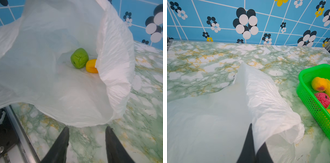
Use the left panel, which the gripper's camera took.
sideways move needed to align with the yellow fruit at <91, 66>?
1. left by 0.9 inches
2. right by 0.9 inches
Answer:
2
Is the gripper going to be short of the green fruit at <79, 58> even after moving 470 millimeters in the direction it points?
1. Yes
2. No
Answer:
2
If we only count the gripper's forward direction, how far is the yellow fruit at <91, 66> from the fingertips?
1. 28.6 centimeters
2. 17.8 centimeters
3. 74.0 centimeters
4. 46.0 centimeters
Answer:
1
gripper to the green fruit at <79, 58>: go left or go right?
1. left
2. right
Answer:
1
